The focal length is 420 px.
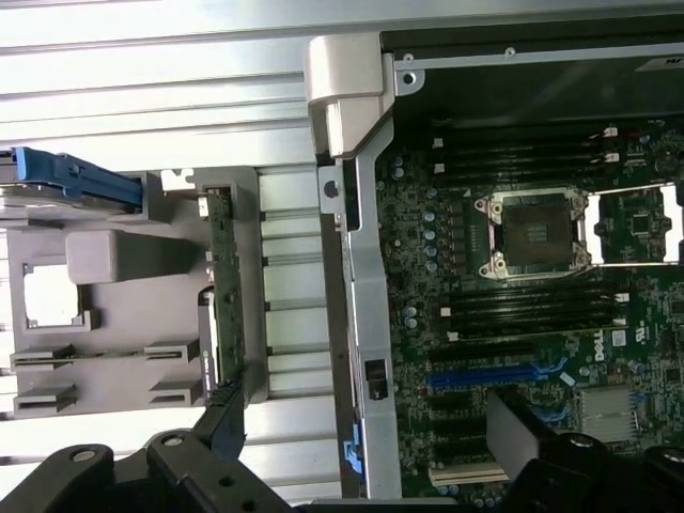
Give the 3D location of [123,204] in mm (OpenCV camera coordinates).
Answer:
(-160, -42, 308)

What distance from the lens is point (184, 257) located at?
355 mm

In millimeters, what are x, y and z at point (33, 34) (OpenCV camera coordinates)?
(-269, -199, 364)

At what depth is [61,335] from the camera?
0.362m

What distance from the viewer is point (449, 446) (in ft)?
1.171

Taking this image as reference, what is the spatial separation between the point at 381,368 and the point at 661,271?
30.1 cm

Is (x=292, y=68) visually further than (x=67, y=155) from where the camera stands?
Yes

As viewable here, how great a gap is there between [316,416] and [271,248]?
0.504 ft

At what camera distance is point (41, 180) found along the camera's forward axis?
0.211 metres

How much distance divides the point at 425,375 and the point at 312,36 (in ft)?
1.012

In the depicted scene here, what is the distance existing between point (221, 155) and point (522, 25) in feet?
0.837

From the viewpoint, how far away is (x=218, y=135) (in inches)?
14.47

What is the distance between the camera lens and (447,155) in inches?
13.52

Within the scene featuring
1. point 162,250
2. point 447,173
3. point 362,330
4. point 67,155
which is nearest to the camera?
point 362,330

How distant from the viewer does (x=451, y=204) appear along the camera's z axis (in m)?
0.346

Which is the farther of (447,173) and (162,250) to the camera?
(447,173)

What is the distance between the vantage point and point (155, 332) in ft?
1.200

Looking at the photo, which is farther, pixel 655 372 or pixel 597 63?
pixel 655 372

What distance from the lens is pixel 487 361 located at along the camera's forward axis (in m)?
0.357

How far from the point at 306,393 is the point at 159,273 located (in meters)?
0.165

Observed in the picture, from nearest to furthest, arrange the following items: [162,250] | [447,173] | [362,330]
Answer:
[362,330] < [162,250] < [447,173]

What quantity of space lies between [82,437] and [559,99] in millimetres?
476

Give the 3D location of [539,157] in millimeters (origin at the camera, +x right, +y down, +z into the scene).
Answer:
(166, -87, 351)
